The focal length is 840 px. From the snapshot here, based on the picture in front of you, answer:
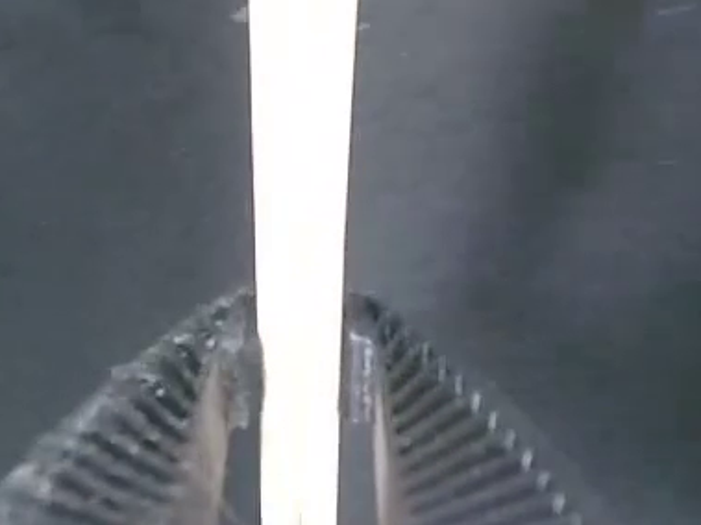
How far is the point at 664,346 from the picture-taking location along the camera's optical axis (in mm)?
201

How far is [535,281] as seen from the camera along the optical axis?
193 millimetres

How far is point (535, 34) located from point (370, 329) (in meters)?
0.085

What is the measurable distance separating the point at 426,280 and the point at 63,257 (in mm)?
81

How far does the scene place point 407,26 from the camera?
0.573 ft

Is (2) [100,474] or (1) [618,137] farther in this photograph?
(1) [618,137]

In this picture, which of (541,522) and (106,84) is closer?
(541,522)

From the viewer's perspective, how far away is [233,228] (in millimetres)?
186

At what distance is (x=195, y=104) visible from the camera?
17.8 centimetres

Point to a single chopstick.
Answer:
[306, 56]

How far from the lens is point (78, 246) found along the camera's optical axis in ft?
0.610

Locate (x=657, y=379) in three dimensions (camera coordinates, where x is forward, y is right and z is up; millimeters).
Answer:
(203, 73, -28)

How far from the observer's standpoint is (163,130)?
17.9cm

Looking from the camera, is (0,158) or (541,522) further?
(0,158)

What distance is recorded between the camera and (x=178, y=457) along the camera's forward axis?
98 mm

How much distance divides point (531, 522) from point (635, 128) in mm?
116

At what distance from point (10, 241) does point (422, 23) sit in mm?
102

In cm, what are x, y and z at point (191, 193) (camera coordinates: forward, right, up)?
(18.3, -3.5, 1.5)
